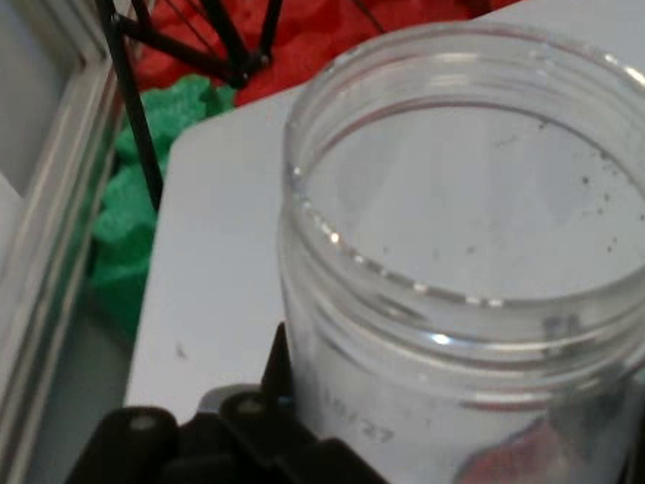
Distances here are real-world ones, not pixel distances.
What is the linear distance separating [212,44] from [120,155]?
18.9 cm

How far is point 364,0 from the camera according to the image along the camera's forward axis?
103.1cm

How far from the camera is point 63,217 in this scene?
2.857ft

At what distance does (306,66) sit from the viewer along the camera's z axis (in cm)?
96.1

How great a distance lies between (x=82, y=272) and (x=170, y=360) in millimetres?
281

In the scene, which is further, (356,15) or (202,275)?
(356,15)

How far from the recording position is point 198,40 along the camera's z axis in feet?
3.598

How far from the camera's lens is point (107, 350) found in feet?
3.333

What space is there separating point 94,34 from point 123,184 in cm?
28.2

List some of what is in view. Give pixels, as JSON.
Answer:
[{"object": "jar", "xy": [486, 282]}]

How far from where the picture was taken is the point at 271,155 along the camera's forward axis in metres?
0.762

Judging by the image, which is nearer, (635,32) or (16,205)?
(635,32)

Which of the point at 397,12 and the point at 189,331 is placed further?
the point at 397,12

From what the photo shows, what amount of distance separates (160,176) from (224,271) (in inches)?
8.53

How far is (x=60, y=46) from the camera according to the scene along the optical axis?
1102 mm

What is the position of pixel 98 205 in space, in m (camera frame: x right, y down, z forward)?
(-0.237, -0.039, 0.926)

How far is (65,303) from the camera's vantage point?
810mm

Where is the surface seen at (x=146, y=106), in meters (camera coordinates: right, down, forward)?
(-0.207, -0.161, 1.031)
